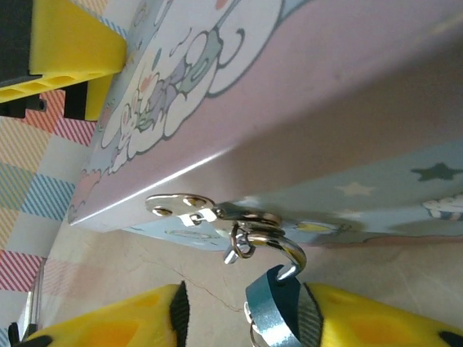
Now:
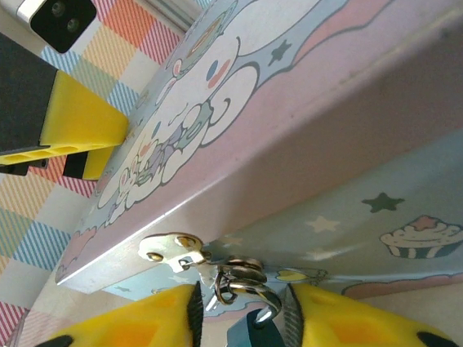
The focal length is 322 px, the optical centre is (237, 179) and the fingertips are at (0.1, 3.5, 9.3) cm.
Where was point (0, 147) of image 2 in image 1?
out of view
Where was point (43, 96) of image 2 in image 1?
[23, 15]
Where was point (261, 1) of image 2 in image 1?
out of view
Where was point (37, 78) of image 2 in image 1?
out of view
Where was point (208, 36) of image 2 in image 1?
out of view
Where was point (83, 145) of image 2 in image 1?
[80, 74]
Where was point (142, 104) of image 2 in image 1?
[140, 21]
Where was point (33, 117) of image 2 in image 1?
[16, 41]
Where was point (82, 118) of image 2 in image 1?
[75, 43]
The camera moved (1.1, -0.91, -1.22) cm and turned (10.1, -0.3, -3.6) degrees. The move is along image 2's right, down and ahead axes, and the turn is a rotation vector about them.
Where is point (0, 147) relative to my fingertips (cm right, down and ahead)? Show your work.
Same point in image 1: out of view, so can't triangulate
Depth by eye ≈ 13.8 cm
Right of the camera = (x − centre x) × depth / focal length = (0 − 237) × 13.8 / 322 = -10.2 cm
Down from the camera = (y − centre y) × depth / focal length = (147 − 179) × 13.8 / 322 = -1.4 cm
Offset = (right, down, depth) − fingertips = (-10.2, -1.4, 13.8) − (0.1, 3.5, 9.3) = (-10.3, -4.9, 4.5) cm
Between the fingers? no
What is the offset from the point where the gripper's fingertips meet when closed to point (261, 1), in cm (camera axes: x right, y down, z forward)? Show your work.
Same point in image 1: out of view, so can't triangulate
Depth by eye ≈ 9.3 cm
Right of the camera = (x − centre x) × depth / focal length = (261 − 237) × 9.3 / 322 = 0.7 cm
Down from the camera = (y − centre y) × depth / focal length = (1 − 179) × 9.3 / 322 = -5.1 cm
Offset = (right, down, depth) − fingertips = (0.7, -5.1, 9.3) − (0.1, 3.5, 9.3) = (0.6, -8.6, 0.0) cm
Between the fingers? no
